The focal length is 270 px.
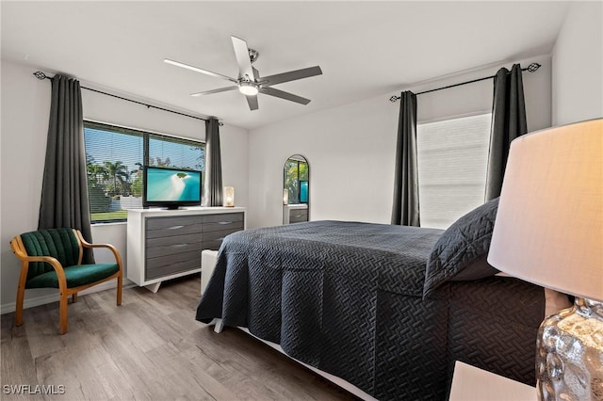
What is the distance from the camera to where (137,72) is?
2832mm

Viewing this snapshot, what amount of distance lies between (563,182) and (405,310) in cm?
99

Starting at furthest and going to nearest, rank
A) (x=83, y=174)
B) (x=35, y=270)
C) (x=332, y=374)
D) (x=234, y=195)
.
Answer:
(x=234, y=195)
(x=83, y=174)
(x=35, y=270)
(x=332, y=374)

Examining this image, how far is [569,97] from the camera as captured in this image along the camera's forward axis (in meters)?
1.98

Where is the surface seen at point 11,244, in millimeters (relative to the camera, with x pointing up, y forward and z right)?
(-394, 2385, -2604)

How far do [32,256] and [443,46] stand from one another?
13.5ft

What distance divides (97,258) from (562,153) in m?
4.11

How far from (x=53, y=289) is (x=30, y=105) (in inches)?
78.1

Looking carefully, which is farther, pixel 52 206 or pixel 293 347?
pixel 52 206

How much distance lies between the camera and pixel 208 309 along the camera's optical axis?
2148mm

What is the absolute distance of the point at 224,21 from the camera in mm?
1993

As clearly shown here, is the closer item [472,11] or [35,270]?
[472,11]

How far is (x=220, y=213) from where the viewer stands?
3.97 meters

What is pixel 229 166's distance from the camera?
4859mm

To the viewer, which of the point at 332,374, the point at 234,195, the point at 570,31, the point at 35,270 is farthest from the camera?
the point at 234,195

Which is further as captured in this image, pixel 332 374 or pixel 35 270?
pixel 35 270

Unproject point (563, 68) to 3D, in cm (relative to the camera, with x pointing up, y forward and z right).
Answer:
(104, 208, 206)

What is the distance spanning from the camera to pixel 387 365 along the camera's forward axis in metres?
1.28

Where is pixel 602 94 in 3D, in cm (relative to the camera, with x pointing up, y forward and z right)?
(57, 143, 162)

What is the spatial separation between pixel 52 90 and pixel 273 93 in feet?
8.00

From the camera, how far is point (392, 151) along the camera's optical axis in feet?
11.3

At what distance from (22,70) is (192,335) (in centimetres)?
319

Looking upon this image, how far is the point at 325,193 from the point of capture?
13.6 feet
